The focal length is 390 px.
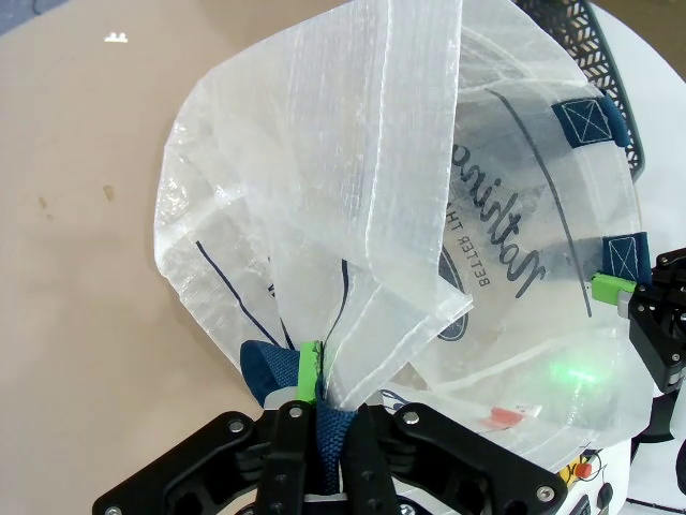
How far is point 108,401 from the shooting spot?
26.5 centimetres

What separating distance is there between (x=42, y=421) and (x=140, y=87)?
29.2 cm

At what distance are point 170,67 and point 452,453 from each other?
1.111 feet

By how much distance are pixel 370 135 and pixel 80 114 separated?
0.914 ft

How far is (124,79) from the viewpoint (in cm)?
25.4

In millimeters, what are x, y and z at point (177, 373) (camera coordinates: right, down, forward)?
(-144, 80, 292)

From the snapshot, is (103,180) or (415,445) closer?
(415,445)

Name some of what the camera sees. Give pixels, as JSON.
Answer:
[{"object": "navy handle strap", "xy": [281, 371]}]

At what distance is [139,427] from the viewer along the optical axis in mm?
277

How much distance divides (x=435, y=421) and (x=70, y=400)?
0.30 m

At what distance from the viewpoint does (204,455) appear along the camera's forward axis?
0.285 feet

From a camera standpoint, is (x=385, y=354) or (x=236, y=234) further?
(x=236, y=234)

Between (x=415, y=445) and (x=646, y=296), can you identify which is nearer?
(x=415, y=445)

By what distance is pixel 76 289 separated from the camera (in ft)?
0.82

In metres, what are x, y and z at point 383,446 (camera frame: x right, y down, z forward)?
(0.009, 0.049, 0.103)

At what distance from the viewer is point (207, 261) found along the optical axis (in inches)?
11.23

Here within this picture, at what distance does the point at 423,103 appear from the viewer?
91mm

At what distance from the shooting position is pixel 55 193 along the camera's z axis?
23.7 centimetres
